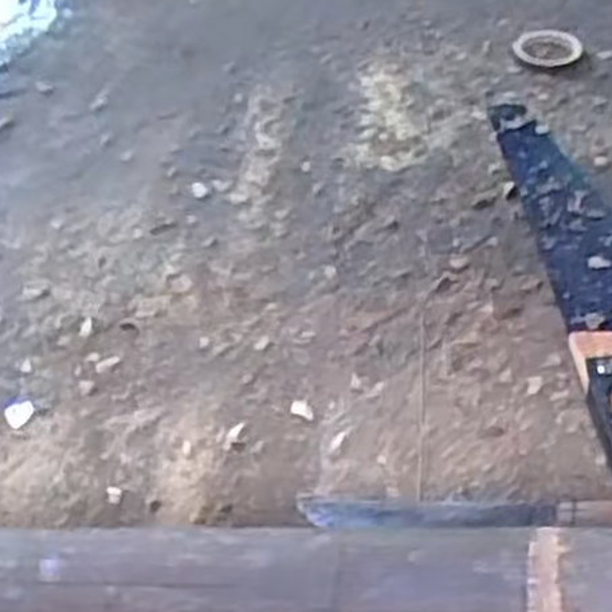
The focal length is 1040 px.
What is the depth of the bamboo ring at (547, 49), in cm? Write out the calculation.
Edges: (512, 51), (584, 46)
True size ≈ 7.5 cm
Size in pixels = √((584 - 512)² + (51 - 46)²) = 72 px
Depth = focal length · true size / size in pixels = 1040 · 7.5 / 72 = 108.3 cm
